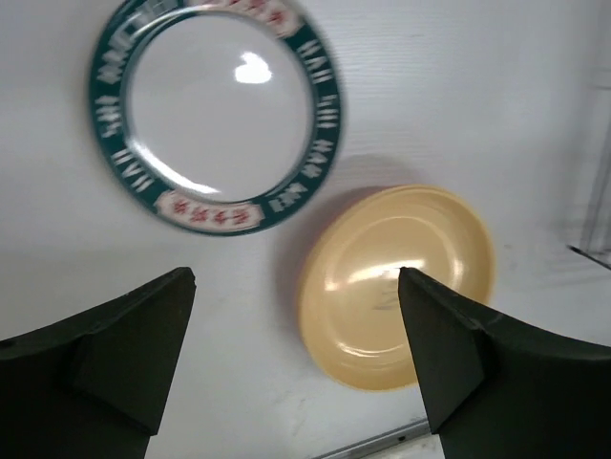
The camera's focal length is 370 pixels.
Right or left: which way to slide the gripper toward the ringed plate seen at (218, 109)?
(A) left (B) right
A
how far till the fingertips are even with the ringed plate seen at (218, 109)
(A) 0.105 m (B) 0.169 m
B
